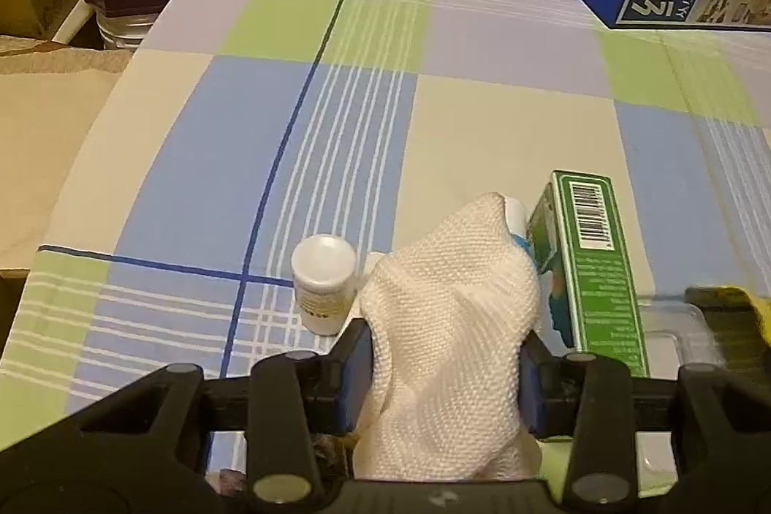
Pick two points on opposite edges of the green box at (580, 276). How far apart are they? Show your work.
Actual span ≈ 3.5 cm
Opposite edges: (552, 282), (630, 267)
Span in pixels = sqrt((630 - 552)^2 + (282 - 267)^2) = 79 px
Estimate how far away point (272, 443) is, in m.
0.070
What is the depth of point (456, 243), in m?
0.152
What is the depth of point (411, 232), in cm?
29.0
